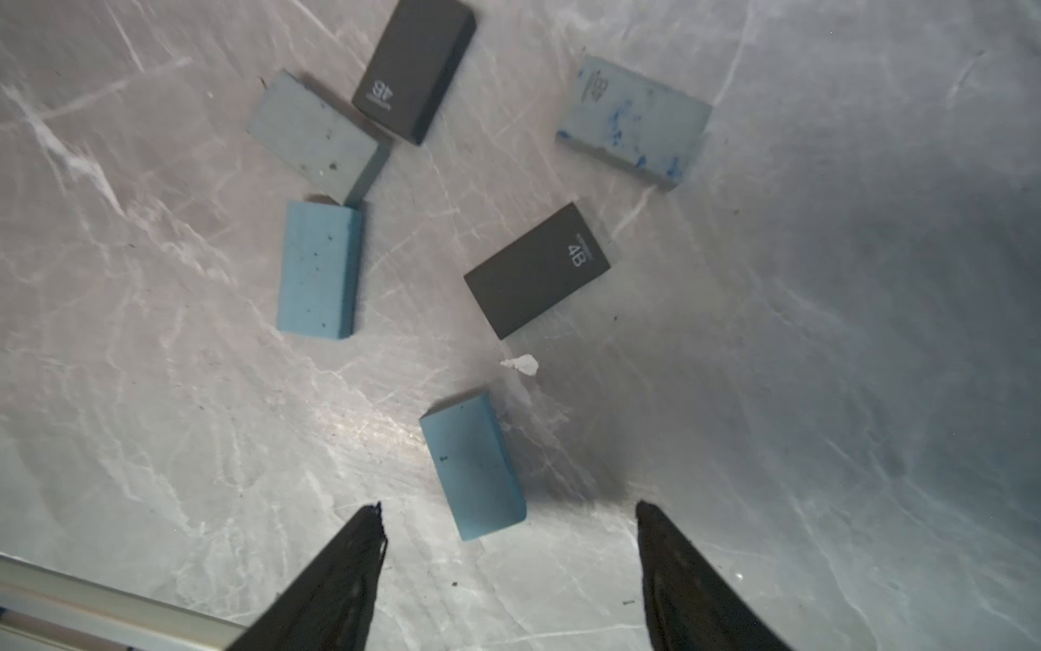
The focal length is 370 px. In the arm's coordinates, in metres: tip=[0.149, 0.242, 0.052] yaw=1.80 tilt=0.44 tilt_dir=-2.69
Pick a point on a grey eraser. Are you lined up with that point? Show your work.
Grey eraser: at (630, 120)
Spot straight below the gripper: (522, 458)
Gap right in the picture: about 0.035 m
Gap up in the picture: about 0.110 m
Picture right, in the arm's axes = (cos(yaw), sin(yaw)) = (cos(1.80), sin(1.80)) = (-0.227, 0.974)
Picture up, in the arm's axes = (-sin(yaw), cos(yaw)) = (-0.974, -0.227)
Move = gap right * picture right + gap up * picture up = 0.035 * (-0.227, 0.974) + 0.110 * (-0.974, -0.227) = (-0.115, 0.009) m
Goal = tip + move = (0.149, 0.242) + (-0.115, 0.009) = (0.034, 0.251) m
Length of the move = sqrt((-0.115)^2 + 0.009^2) = 0.115 m
Lined up (within 0.02 m)? 0.115 >= 0.02, so no
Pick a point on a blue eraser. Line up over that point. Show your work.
Blue eraser: at (461, 428)
Spot straight below the gripper: (522, 458)
Gap right in the picture: about -0.022 m
Gap up in the picture: about 0.013 m
Picture right, in the arm's axes = (cos(yaw), sin(yaw)) = (cos(1.80), sin(1.80)) = (-0.227, 0.974)
Picture up, in the arm's axes = (-sin(yaw), cos(yaw)) = (-0.974, -0.227)
Move = gap right * picture right + gap up * picture up = -0.022 * (-0.227, 0.974) + 0.013 * (-0.974, -0.227) = (-0.008, -0.024) m
Goal = tip + move = (0.149, 0.242) + (-0.008, -0.024) = (0.141, 0.218) m
Length of the move = sqrt((-0.008)^2 + (-0.024)^2) = 0.025 m
Lined up already (within 0.02 m)? 0.025 >= 0.02, so no
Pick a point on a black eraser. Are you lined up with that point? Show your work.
Black eraser: at (428, 32)
Spot straight below the gripper: (522, 458)
Gap right in the picture: about -0.032 m
Gap up in the picture: about 0.139 m
Picture right, in the arm's axes = (cos(yaw), sin(yaw)) = (cos(1.80), sin(1.80)) = (-0.227, 0.974)
Picture up, in the arm's axes = (-sin(yaw), cos(yaw)) = (-0.974, -0.227)
Move = gap right * picture right + gap up * picture up = -0.032 * (-0.227, 0.974) + 0.139 * (-0.974, -0.227) = (-0.128, -0.063) m
Goal = tip + move = (0.149, 0.242) + (-0.128, -0.063) = (0.021, 0.179) m
Length of the move = sqrt((-0.128)^2 + (-0.063)^2) = 0.143 m
Lined up (within 0.02 m)? 0.143 >= 0.02, so no
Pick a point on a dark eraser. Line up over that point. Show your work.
Dark eraser: at (554, 259)
Spot straight below the gripper: (522, 458)
Gap right in the picture: about 0.011 m
Gap up in the picture: about 0.068 m
Picture right, in the arm's axes = (cos(yaw), sin(yaw)) = (cos(1.80), sin(1.80)) = (-0.227, 0.974)
Picture up, in the arm's axes = (-sin(yaw), cos(yaw)) = (-0.974, -0.227)
Move = gap right * picture right + gap up * picture up = 0.011 * (-0.227, 0.974) + 0.068 * (-0.974, -0.227) = (-0.069, -0.005) m
Goal = tip + move = (0.149, 0.242) + (-0.069, -0.005) = (0.080, 0.237) m
Length of the move = sqrt((-0.069)^2 + (-0.005)^2) = 0.069 m
Lined up already (within 0.02 m)? 0.069 >= 0.02, so no
